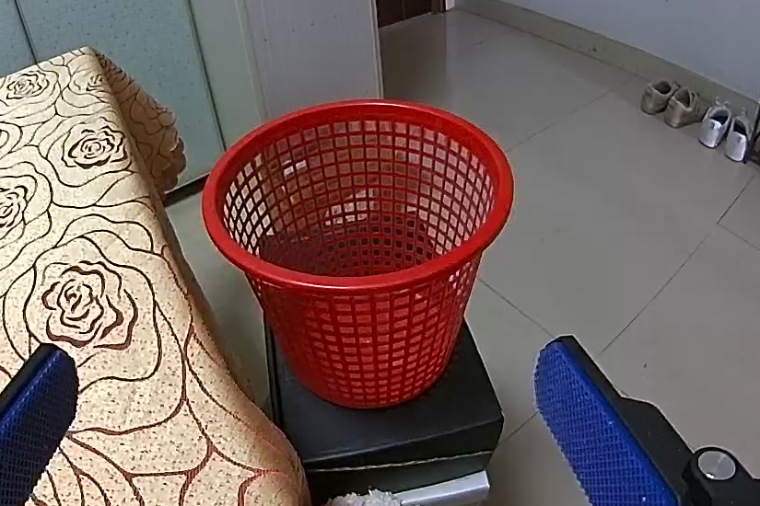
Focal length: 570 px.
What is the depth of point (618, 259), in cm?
112.8
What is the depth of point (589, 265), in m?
1.13
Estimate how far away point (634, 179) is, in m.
1.33
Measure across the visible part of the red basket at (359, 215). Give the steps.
True size: about 18.9 cm
Edge pixels: (208, 182), (470, 290)
Size in the image = sqrt((470 - 208)^2 + (290 - 182)^2) = 283 px
